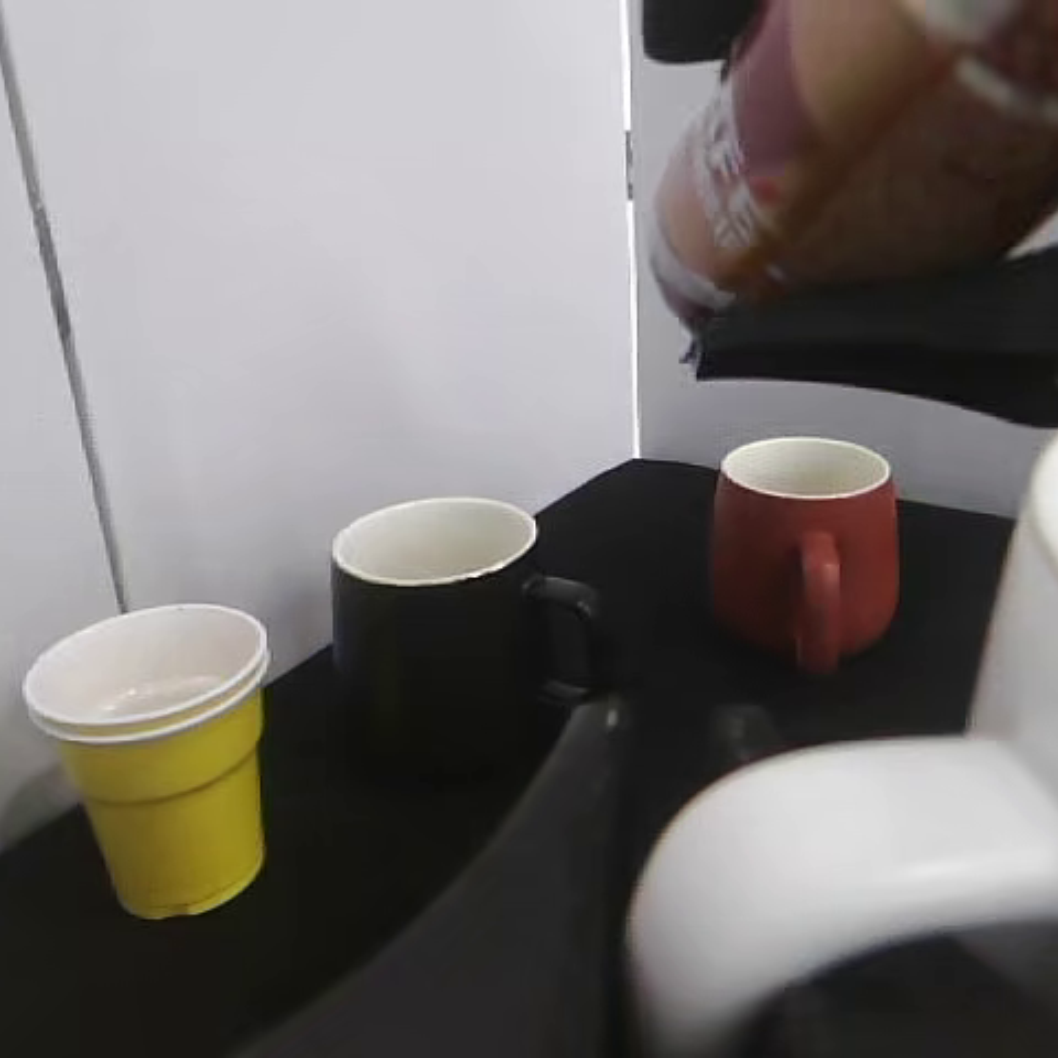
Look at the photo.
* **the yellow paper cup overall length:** 101 mm
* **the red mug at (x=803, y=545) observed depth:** 461 mm
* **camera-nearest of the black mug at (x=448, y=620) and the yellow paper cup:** the yellow paper cup
